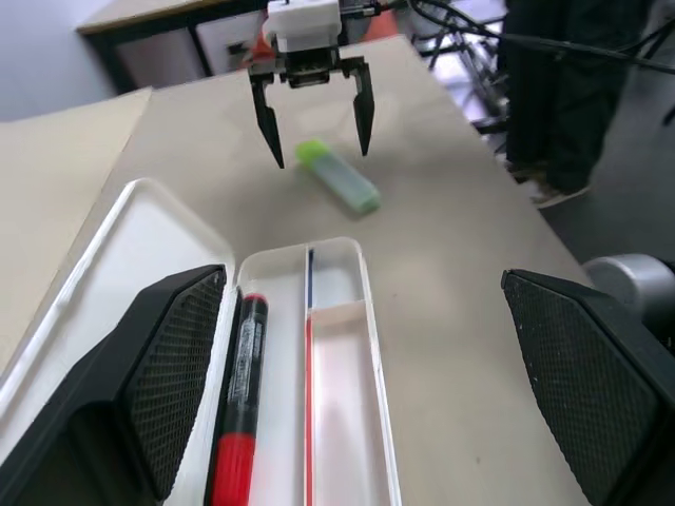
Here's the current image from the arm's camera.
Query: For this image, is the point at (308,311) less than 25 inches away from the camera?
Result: Yep
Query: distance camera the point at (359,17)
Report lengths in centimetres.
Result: Maybe 30.8 centimetres.
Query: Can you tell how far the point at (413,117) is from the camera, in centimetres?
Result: The camera is 43.6 centimetres from the point at (413,117).
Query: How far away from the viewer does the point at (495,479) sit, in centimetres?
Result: 17.5 centimetres from the camera.
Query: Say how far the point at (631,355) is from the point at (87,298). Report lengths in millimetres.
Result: 194 millimetres or so.
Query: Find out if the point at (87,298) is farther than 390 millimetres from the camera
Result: Nope
